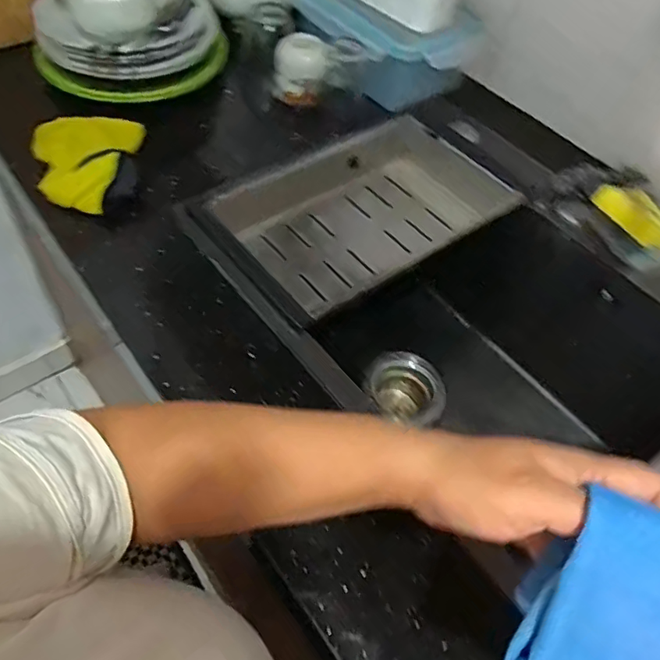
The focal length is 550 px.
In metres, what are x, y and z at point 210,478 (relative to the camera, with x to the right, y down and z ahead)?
(-0.065, 0.081, 0.291)

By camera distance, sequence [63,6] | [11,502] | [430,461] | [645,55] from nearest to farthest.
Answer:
[11,502] < [430,461] < [63,6] < [645,55]

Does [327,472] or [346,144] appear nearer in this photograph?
[327,472]

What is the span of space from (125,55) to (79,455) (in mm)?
537

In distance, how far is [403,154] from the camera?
0.760 m

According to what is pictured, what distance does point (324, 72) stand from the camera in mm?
718

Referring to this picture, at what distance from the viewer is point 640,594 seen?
23.9 centimetres

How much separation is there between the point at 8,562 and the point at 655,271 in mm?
647

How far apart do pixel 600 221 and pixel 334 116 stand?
36.3 cm

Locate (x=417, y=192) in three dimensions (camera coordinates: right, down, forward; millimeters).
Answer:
(119, -191, 797)

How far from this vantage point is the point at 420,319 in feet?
2.460

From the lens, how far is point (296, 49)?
70.5cm

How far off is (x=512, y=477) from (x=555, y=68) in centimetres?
71.6

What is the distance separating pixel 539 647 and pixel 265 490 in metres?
0.144

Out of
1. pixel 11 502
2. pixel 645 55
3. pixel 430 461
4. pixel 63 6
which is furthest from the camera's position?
pixel 645 55

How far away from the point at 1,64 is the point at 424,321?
740mm

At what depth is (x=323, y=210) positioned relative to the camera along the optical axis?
0.738m

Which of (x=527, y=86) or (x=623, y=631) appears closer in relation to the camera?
(x=623, y=631)

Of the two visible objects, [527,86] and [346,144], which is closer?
[346,144]

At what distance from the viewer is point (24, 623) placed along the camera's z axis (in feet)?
0.678

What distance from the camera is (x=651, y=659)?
0.251 meters

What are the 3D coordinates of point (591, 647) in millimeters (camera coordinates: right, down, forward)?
(112, 138, 246)

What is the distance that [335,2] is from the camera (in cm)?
81.8
